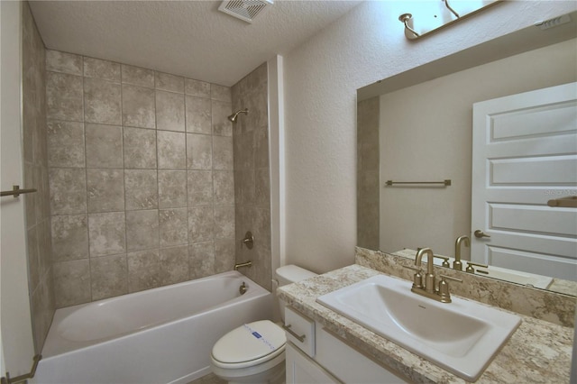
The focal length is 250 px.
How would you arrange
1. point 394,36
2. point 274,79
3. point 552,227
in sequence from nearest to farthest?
1. point 552,227
2. point 394,36
3. point 274,79

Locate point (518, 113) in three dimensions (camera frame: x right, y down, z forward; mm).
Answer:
(795, -272, 867)

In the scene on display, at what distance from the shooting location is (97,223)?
1.99 m

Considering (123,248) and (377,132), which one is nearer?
(377,132)

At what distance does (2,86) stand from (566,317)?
7.00ft

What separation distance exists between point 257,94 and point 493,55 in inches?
66.3

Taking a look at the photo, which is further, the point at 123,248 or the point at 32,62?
the point at 123,248

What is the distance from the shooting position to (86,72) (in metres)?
1.93

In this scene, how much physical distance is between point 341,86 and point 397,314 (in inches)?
48.7

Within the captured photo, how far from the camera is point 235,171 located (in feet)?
8.56

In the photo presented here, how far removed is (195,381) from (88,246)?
51.0 inches

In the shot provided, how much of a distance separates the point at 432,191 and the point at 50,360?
213 centimetres

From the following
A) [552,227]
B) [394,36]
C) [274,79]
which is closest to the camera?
[552,227]

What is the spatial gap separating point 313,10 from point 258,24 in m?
0.35

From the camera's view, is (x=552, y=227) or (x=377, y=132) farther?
(x=377, y=132)

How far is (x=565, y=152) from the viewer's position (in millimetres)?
769

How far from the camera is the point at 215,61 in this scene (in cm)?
204

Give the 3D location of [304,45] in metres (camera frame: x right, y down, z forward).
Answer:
(0.11, -1.04, 1.79)

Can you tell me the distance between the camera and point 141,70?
7.02 feet

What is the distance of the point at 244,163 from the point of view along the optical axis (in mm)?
2434

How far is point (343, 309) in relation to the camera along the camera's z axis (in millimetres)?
858

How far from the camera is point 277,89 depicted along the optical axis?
198cm

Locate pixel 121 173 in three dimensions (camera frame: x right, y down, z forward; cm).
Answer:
(-138, -15, 207)
